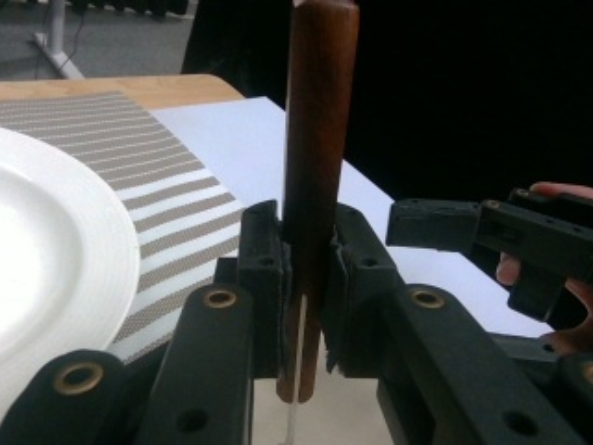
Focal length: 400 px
[INFO] nearer to lens (the spot at pixel 93,305 / the spot at pixel 232,334): The spot at pixel 232,334.
[INFO] depth reading for the spot at pixel 80,338: 183 mm.
[INFO] the spot at pixel 113,38 to the spot at pixel 523,258 dist: 2149 mm.
[INFO] the spot at pixel 267,356 camera depth: 80 mm.
[INFO] 3D distance between the spot at pixel 232,334 and the spot at pixel 93,305: 167 mm.
[INFO] the spot at pixel 336,139 distance to camera: 83 mm.
[INFO] the spot at pixel 523,258 camera depth: 186 mm.
